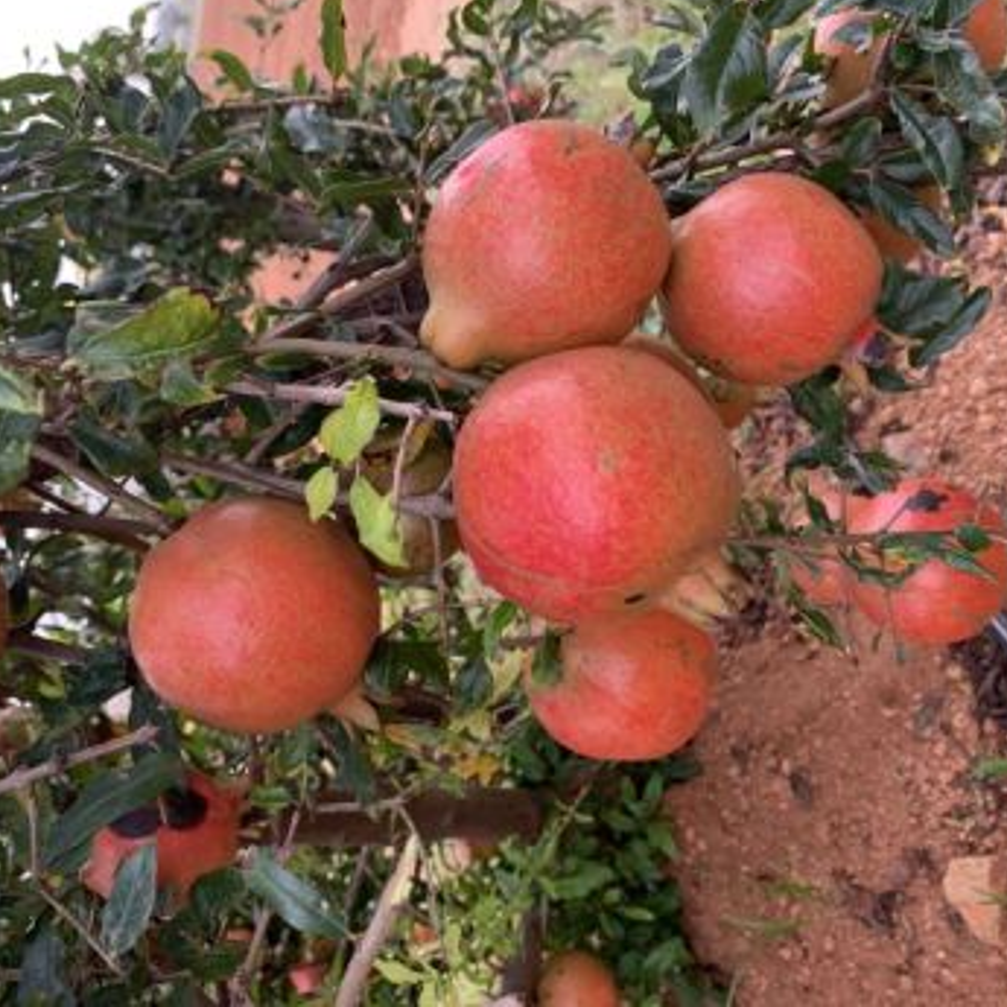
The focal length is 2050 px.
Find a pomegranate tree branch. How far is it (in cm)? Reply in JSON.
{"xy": [71, 760], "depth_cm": 70.8}
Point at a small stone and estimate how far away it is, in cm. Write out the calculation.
Location: (976, 894)
Opposite edges: (967, 859), (990, 944)
Apparent size = √((990 - 967)² + (944 - 859)²) = 88 px
Real size ≈ 4.5 cm
Distance = focal length · real size / apparent size = 2050 · 4.5 / 88 = 104.8 cm
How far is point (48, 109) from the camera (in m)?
0.79
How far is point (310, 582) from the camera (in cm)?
63.2
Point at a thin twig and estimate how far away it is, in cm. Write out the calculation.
Location: (377, 357)
Opposite edges: (258, 342), (488, 383)
Apparent size = √((488 - 258)² + (383 - 342)²) = 234 px
Real size ≈ 7.1 cm
Distance = focal length · real size / apparent size = 2050 · 7.1 / 234 = 62.2 cm
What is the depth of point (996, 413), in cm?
114.7
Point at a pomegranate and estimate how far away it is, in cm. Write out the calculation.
Location: (591, 483)
Opposite edges: (459, 532), (722, 430)
Apparent size = √((722 - 459)² + (532 - 430)²) = 282 px
Real size ≈ 7.9 cm
Distance = focal length · real size / apparent size = 2050 · 7.9 / 282 = 57.4 cm
